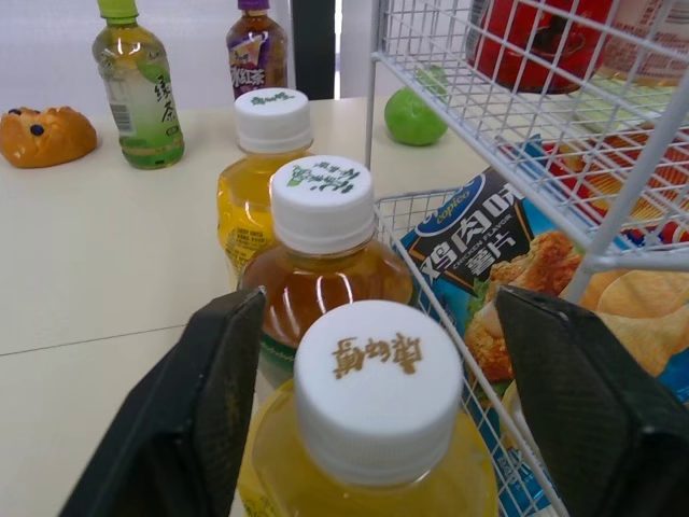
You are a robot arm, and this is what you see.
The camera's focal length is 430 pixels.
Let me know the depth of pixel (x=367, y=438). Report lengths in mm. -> The camera is 64 millimeters from pixel (x=367, y=438).
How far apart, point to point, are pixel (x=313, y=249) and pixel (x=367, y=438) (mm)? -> About 65 millimeters, straight-line.
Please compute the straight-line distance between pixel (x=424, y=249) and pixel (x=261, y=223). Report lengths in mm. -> About 114 millimeters.
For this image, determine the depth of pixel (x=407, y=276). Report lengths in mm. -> Approximately 147 millimeters.
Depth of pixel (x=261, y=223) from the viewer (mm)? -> Depth: 172 millimeters.
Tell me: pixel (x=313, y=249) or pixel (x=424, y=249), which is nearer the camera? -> Pixel (x=313, y=249) is closer to the camera.
